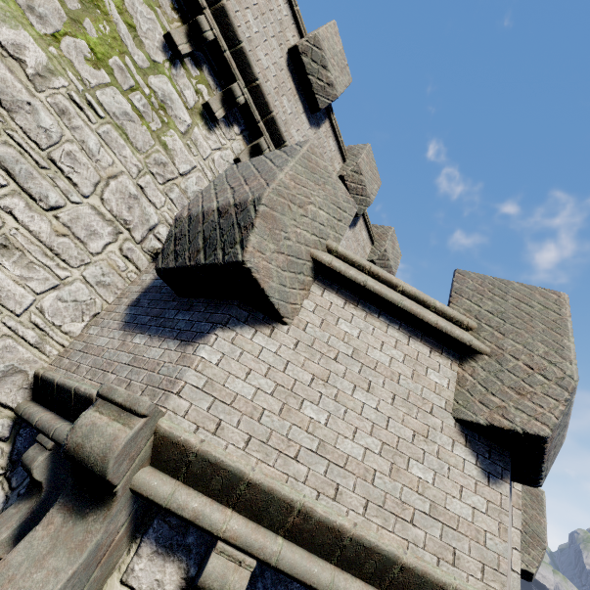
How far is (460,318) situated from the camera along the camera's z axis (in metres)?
3.69

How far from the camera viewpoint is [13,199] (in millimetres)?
3513

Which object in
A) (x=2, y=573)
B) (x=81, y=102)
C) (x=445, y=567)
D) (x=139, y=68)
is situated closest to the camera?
(x=2, y=573)

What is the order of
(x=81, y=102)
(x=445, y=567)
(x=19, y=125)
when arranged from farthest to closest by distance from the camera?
(x=81, y=102) > (x=19, y=125) > (x=445, y=567)

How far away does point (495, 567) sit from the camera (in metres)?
2.52

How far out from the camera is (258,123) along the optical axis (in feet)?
20.7

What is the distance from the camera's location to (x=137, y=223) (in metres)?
4.61

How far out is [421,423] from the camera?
2.98 m

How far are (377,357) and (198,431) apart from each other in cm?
183

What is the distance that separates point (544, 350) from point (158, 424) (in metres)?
3.70

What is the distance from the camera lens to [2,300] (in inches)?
135

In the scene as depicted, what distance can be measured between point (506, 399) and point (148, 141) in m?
5.67

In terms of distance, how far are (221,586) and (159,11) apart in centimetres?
712

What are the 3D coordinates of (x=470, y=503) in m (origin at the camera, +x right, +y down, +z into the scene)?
(1.56, 1.86, 2.73)

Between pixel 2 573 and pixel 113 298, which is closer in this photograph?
pixel 2 573

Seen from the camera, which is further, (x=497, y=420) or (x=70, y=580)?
(x=497, y=420)

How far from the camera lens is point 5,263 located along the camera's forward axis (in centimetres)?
345

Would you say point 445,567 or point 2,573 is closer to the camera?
point 2,573

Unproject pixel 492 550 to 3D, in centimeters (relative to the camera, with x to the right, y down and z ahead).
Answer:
(167, 216, 258)

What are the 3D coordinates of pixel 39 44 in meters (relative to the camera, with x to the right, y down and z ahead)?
(-2.94, -2.89, 3.73)

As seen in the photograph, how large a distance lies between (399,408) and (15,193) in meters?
4.69

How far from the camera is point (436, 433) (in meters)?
2.97

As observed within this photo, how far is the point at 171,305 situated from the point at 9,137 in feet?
8.23
